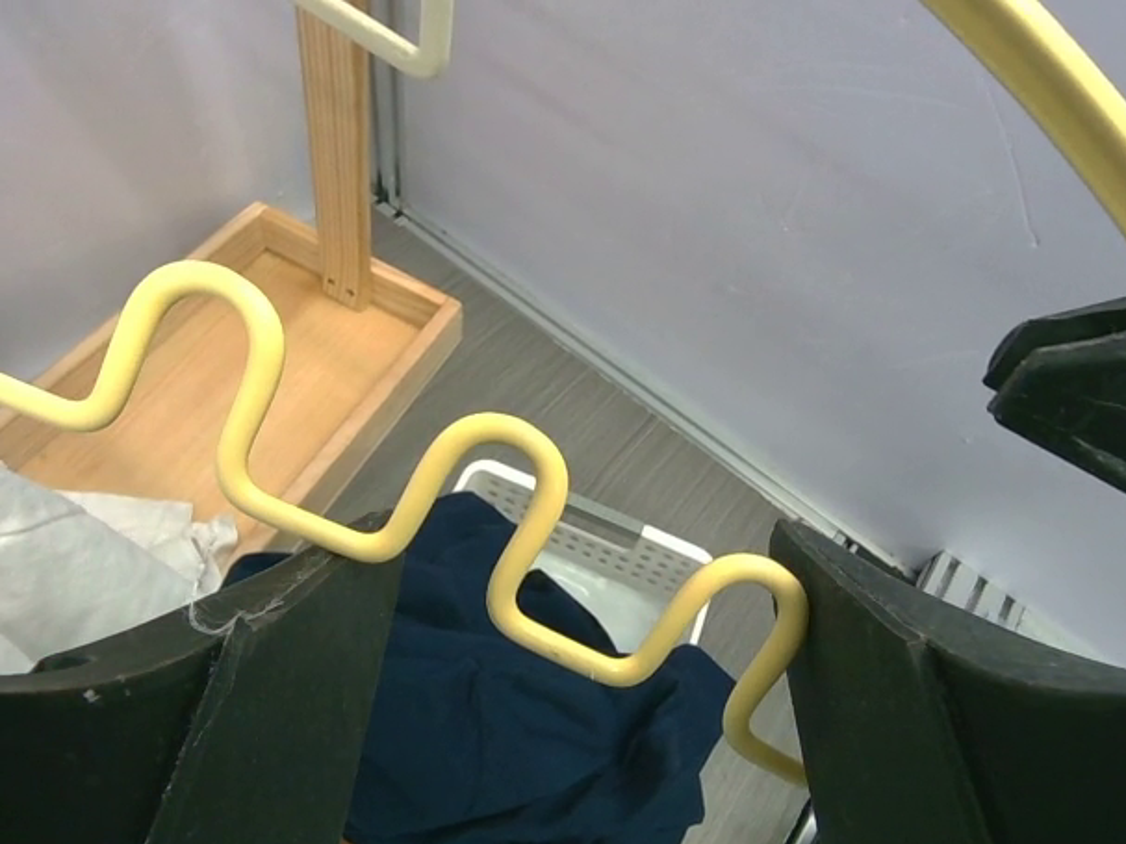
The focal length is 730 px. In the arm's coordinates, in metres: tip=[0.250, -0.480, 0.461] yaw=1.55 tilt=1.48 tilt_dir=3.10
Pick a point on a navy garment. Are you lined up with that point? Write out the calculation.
Navy garment: pixel (516, 774)
Where the gripper would land, going straight down: (493, 773)
Error right in the picture ≈ 0.012 m
Error up in the picture ≈ 0.002 m
Picture right, in the arm's axes = (cos(yaw), sin(yaw)) = (cos(1.55), sin(1.55)) = (0.021, 1.000)
Picture up, in the arm's axes = (-sin(yaw), cos(yaw)) = (-1.000, 0.021)
Move = error right × picture right + error up × picture up = 0.012 × (0.021, 1.000) + 0.002 × (-1.000, 0.021) = (-0.002, 0.012) m
New position = tip + move = (0.250, -0.480) + (-0.002, 0.012) = (0.248, -0.468) m
Length of the move = √((-0.002)² + 0.012²) = 0.012 m
Lined up (within 0.02 m)? 0.012 < 0.02, so yes
